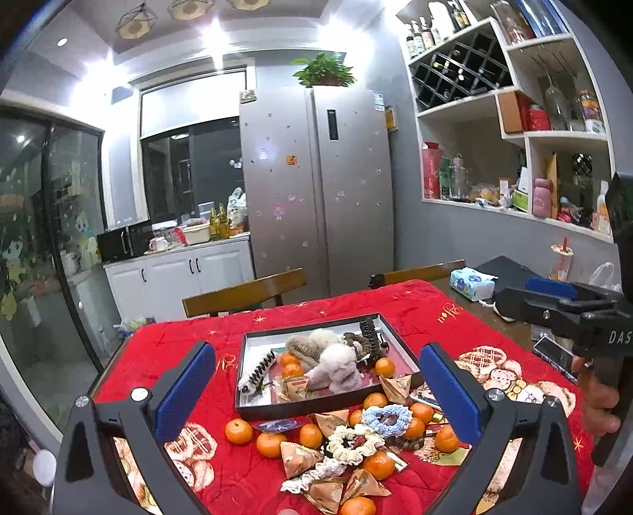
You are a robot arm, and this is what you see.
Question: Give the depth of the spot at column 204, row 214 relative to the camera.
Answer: 1.83m

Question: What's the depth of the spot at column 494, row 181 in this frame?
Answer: 0.83m

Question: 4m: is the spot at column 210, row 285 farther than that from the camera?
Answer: no

